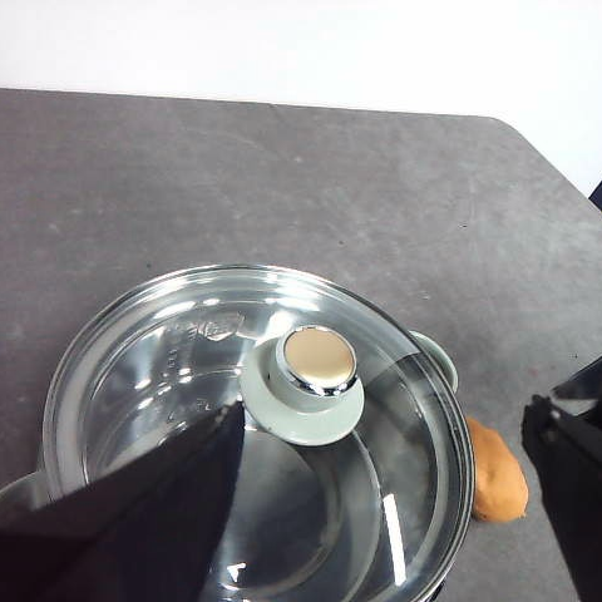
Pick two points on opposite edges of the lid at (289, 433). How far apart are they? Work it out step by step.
Real span ≈ 24.5 cm
Opposite edges: (44, 433), (467, 433)
Span in pixels = 467 - 44 = 423 px
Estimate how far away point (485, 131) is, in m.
1.101
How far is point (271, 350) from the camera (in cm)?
31.5
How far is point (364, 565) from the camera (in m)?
0.389
